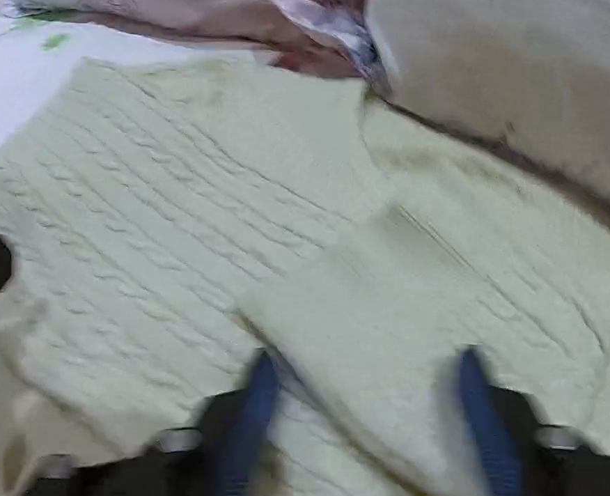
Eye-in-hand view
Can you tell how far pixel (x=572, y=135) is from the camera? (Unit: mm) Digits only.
178

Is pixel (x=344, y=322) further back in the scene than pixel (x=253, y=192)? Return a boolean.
False

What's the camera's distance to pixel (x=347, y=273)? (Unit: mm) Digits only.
159

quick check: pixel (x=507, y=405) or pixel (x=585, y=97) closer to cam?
pixel (x=507, y=405)

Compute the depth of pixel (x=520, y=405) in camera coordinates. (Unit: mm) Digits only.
91

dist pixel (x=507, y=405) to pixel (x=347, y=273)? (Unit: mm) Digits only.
81

